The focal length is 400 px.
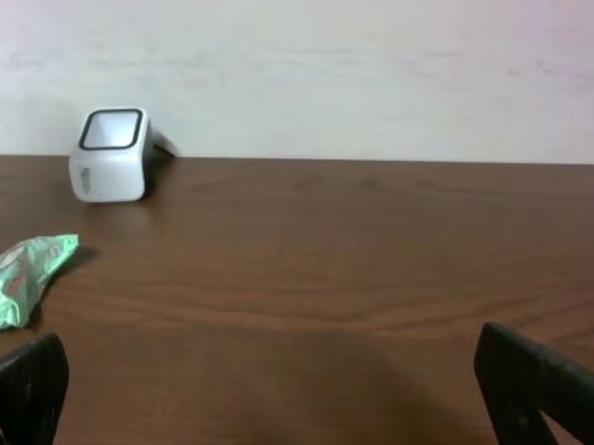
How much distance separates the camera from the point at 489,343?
3.65 inches

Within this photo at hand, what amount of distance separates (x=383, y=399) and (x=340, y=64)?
1.377 feet

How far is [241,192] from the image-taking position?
51.3 centimetres

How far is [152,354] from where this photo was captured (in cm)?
29.2

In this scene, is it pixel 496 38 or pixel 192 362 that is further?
pixel 496 38

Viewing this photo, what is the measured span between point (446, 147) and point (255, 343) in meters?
0.43

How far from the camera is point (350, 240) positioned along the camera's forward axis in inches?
16.84

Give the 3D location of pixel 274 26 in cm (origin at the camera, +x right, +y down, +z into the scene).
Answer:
(-3.0, -25.1, 51.0)

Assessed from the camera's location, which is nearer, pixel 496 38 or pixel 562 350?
pixel 562 350

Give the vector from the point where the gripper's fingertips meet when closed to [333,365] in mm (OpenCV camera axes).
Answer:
(34, 68, 197)

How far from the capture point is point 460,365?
296 mm

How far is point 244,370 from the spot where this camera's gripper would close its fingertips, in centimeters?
20.4

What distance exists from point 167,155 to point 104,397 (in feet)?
1.36

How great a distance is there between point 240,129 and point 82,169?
0.23 m

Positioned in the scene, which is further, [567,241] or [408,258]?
[567,241]

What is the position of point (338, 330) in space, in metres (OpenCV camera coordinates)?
(0.032, 0.085, 0.320)

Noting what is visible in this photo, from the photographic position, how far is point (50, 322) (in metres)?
0.32

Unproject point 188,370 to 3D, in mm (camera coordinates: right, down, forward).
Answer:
(-78, 106, 282)

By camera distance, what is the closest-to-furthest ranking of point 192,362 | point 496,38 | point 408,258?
1. point 192,362
2. point 408,258
3. point 496,38

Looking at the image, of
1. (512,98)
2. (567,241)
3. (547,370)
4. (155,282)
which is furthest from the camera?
(512,98)

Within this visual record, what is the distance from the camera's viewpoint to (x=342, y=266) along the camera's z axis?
0.39m

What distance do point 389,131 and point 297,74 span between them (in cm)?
15.3

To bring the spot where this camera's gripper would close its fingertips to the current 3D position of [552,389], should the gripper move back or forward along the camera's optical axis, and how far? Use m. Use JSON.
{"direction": "back", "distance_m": 0.021}

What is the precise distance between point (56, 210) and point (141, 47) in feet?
0.80

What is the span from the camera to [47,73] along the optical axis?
0.54 metres

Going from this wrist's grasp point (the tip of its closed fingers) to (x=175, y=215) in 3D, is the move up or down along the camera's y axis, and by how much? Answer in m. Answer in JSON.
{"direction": "up", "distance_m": 0.042}

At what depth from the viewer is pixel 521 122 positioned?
0.58 meters
